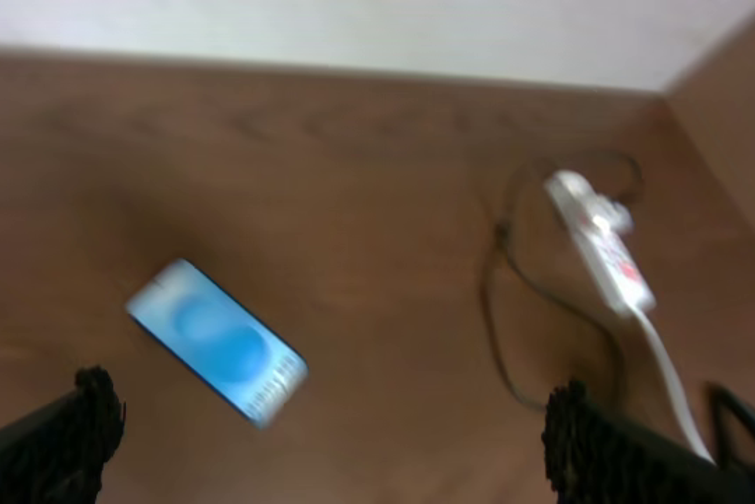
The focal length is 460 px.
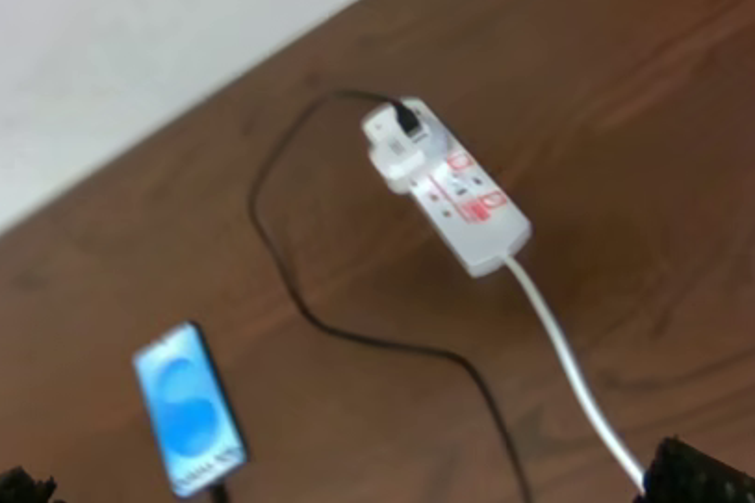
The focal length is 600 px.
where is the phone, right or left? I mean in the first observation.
Left.
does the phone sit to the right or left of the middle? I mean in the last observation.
Left.
